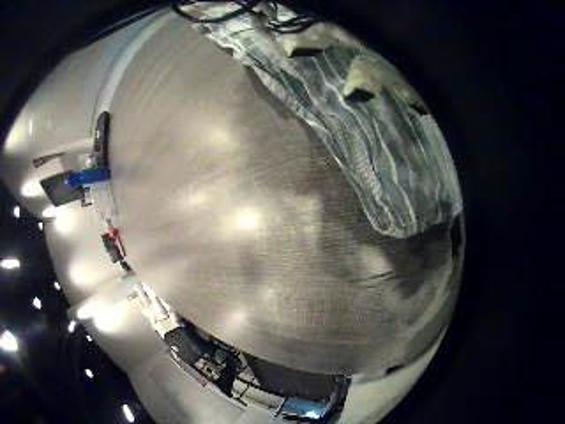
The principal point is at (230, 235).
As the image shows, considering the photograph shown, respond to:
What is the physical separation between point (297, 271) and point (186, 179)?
0.152 metres

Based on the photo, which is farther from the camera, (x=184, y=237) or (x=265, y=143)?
(x=184, y=237)

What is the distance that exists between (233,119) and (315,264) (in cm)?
13.6

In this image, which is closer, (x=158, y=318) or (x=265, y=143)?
(x=265, y=143)

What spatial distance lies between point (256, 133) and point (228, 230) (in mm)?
90

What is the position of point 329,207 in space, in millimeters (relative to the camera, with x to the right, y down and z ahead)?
(66, -18, 73)

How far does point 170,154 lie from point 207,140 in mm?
70

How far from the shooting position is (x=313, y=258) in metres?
0.090

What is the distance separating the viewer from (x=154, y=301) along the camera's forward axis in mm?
1863

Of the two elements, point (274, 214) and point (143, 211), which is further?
point (143, 211)

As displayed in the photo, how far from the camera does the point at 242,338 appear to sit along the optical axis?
0.617ft

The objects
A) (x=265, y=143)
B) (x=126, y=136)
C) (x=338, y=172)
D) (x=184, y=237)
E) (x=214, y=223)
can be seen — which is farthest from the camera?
(x=126, y=136)

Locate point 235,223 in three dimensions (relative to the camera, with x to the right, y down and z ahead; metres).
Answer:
(0.006, -0.011, 0.124)

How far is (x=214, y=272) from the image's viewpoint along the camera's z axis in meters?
0.169

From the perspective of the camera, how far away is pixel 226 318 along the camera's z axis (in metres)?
0.193

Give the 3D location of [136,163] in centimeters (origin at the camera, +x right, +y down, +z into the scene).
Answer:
(-20.1, -15.6, 22.6)

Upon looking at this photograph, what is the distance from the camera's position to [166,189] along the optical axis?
0.581 feet

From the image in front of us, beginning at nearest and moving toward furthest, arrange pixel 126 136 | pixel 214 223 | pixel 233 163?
pixel 233 163 < pixel 214 223 < pixel 126 136

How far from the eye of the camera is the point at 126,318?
114.57 inches

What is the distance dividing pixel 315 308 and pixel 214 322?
194 mm

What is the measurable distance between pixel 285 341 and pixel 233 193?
19.0cm

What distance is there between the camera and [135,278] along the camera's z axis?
3762 millimetres

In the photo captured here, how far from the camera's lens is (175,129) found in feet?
0.430
